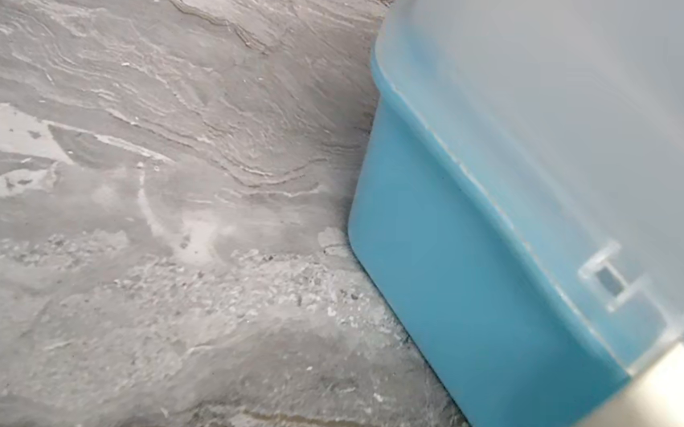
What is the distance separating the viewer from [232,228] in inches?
7.21

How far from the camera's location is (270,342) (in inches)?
6.26

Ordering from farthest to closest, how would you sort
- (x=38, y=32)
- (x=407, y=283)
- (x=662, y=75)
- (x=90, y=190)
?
(x=38, y=32) → (x=90, y=190) → (x=407, y=283) → (x=662, y=75)

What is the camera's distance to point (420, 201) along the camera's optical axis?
0.14m

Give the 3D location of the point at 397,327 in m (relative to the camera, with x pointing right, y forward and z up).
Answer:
(0.018, 0.168, -0.034)

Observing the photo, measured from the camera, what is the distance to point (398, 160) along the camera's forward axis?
142 millimetres

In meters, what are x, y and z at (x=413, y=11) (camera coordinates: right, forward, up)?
(0.019, 0.140, 0.048)

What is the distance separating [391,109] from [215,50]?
12.9 centimetres

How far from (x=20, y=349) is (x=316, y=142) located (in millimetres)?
115

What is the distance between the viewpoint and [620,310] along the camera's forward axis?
0.09 meters

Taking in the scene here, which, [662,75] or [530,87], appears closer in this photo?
[662,75]

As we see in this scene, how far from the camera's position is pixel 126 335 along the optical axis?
15.3cm

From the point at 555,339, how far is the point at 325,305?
0.08m

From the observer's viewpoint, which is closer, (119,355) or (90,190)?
(119,355)

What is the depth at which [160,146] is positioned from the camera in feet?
0.65

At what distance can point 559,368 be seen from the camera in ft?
0.36

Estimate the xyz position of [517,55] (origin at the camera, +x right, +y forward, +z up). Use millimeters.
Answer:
(37, 111, 31)

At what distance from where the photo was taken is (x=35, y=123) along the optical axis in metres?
0.19

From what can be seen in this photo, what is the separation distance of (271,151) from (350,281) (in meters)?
0.06

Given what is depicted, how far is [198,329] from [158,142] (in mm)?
71

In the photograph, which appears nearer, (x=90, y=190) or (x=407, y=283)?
(x=407, y=283)

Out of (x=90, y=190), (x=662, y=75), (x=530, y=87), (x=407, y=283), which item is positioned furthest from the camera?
(x=90, y=190)
